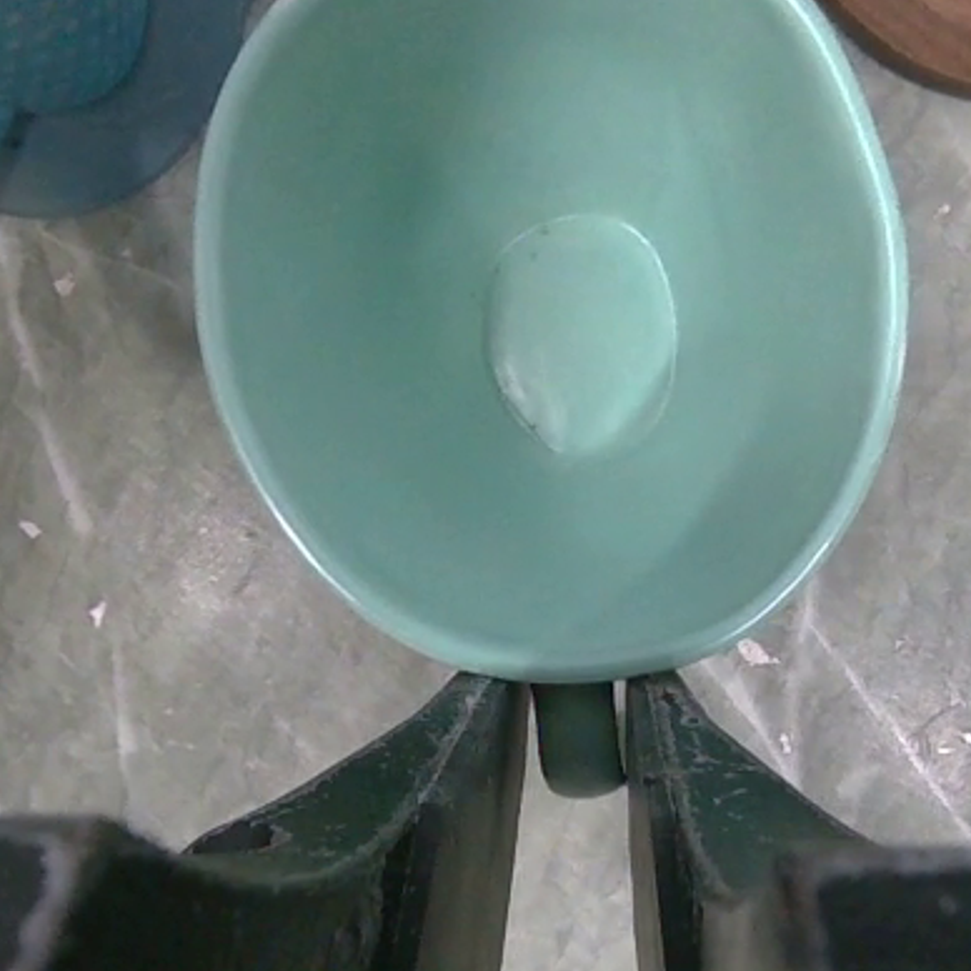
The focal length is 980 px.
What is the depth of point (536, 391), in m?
0.17
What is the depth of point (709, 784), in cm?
9.0
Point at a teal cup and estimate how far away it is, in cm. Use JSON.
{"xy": [554, 261], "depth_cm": 16.2}
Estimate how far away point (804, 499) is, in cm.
12.3
